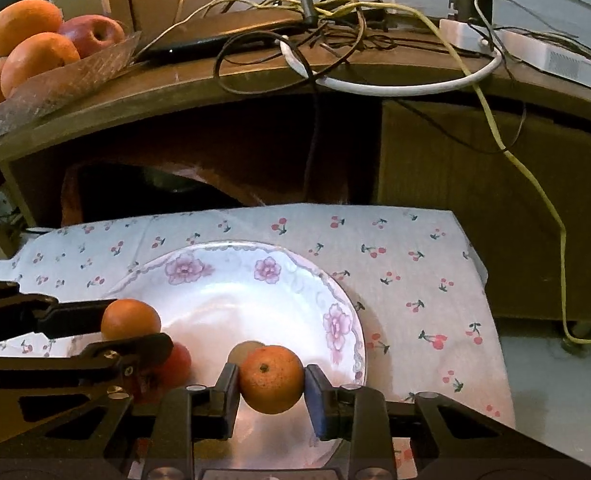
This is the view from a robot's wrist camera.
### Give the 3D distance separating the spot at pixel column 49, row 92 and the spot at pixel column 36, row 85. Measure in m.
0.020

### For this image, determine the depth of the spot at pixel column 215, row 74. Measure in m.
0.237

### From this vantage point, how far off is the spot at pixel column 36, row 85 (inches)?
8.6

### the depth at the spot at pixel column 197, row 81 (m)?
0.247

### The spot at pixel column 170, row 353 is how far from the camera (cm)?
16.6

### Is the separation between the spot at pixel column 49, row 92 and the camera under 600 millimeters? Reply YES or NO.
YES

